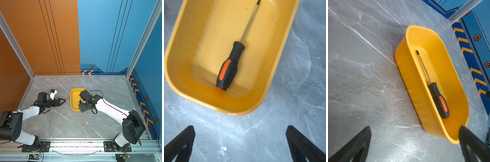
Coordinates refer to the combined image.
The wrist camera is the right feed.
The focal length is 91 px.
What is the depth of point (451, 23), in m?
0.752
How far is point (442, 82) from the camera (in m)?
0.308
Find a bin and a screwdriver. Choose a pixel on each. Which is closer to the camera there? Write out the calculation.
Bin: at (412, 84), depth ≈ 18.9 cm
Screwdriver: at (438, 98), depth ≈ 24.7 cm
Compare the depths: 18.9 < 24.7
Answer: bin
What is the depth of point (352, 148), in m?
0.065
